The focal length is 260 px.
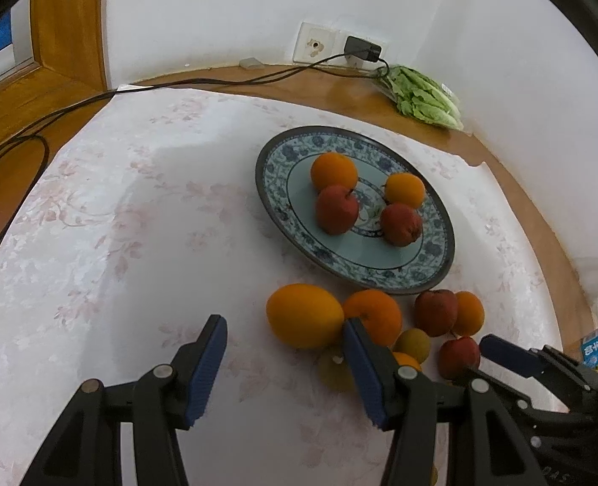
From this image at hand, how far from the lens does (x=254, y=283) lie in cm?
14.7

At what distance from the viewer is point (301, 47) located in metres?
0.389

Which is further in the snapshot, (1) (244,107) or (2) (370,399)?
(1) (244,107)

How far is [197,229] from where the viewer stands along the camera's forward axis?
0.514 feet

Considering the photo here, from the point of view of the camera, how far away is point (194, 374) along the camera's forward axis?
72 millimetres

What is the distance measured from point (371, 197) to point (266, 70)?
12.56 inches

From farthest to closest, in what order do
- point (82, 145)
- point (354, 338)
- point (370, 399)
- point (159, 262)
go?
point (82, 145) → point (159, 262) → point (354, 338) → point (370, 399)

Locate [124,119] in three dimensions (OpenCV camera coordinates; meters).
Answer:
(-0.183, -0.136, 0.208)

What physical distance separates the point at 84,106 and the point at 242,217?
30.2cm

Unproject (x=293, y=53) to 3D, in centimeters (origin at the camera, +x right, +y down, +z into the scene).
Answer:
(-0.4, -36.0, 39.9)

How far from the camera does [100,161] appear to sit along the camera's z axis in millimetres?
167

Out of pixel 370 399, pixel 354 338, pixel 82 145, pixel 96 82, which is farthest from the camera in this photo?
pixel 96 82

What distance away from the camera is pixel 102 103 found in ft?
0.749

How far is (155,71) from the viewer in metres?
0.282

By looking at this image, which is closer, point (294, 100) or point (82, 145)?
point (82, 145)

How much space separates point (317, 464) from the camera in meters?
0.097

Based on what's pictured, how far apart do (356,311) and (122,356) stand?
12.5cm

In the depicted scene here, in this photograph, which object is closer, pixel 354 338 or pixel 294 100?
pixel 354 338

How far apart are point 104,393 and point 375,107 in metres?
0.470

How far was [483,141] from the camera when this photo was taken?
52.5cm

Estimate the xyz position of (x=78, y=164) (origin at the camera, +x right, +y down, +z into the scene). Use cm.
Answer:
(-19.1, -7.2, 15.9)

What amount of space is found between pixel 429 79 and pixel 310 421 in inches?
23.30

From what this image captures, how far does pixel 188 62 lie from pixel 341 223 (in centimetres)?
36.3
